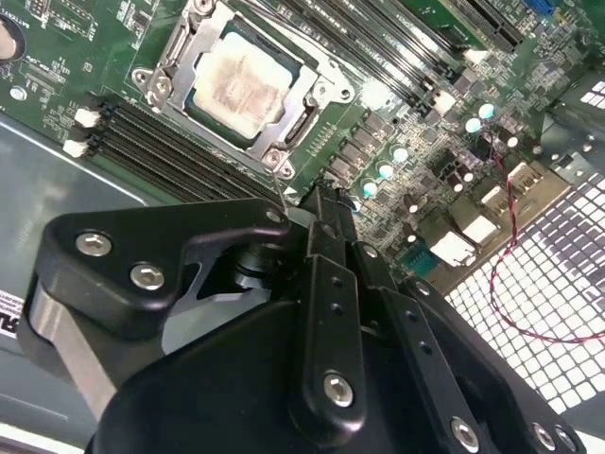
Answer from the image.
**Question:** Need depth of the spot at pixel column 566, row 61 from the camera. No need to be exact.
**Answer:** The spot at pixel column 566, row 61 lies at roughly 19 cm from the camera.

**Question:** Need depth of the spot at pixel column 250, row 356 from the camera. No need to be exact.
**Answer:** The spot at pixel column 250, row 356 lies at roughly 7 cm from the camera.

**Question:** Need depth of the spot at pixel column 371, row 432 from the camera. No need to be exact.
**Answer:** The spot at pixel column 371, row 432 lies at roughly 6 cm from the camera.

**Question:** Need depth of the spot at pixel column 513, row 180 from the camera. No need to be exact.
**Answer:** The spot at pixel column 513, row 180 lies at roughly 21 cm from the camera.

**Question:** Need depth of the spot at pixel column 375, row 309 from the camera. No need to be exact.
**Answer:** The spot at pixel column 375, row 309 lies at roughly 10 cm from the camera.

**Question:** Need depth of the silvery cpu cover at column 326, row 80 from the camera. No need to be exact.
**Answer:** The silvery cpu cover at column 326, row 80 lies at roughly 19 cm from the camera.

